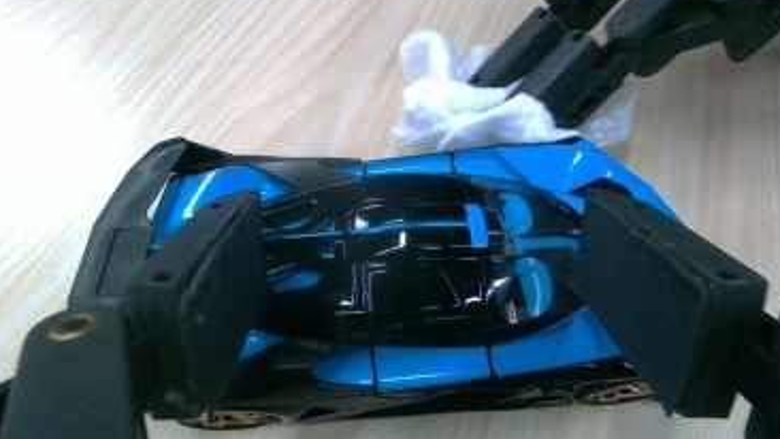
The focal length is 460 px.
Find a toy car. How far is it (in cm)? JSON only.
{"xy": [425, 316], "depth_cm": 9.4}
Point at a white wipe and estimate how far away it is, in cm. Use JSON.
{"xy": [461, 116], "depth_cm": 13.3}
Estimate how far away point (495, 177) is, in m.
0.117
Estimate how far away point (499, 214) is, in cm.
10.4
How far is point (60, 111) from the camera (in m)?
0.182
